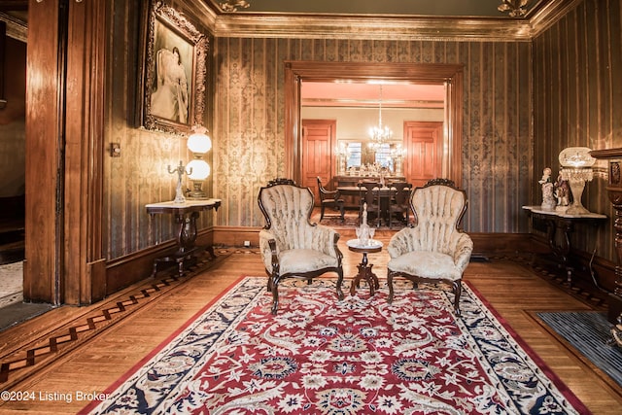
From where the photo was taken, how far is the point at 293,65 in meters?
5.91

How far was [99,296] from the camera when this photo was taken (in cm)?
339

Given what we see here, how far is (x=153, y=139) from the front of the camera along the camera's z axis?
432 cm

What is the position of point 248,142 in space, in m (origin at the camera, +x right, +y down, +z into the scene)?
(-1.03, -1.06, 6.00)

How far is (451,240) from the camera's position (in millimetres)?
3572

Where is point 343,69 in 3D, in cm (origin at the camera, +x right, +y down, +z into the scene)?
(52, -222, 591)

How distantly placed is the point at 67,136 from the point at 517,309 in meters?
4.28

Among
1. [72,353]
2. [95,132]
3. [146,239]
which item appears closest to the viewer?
[72,353]

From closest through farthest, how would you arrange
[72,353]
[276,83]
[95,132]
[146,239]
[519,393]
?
[519,393]
[72,353]
[95,132]
[146,239]
[276,83]

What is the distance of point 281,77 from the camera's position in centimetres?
595

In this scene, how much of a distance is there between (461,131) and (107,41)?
16.2 feet

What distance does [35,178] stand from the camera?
10.6ft

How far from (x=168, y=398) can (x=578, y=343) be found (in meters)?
2.69

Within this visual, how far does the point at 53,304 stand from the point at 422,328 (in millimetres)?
3151

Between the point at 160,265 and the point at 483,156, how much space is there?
16.4ft

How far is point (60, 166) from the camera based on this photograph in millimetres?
3244

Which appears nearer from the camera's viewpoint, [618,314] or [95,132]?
[618,314]

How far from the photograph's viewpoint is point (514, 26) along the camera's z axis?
5.71 metres

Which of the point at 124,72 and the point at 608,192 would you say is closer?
the point at 608,192

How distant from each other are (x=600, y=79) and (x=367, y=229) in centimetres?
326

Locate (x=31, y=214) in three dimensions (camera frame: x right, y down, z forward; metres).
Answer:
(-2.48, 0.06, 3.25)

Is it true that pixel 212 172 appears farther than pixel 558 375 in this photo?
Yes

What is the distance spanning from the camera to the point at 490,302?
3.46 m
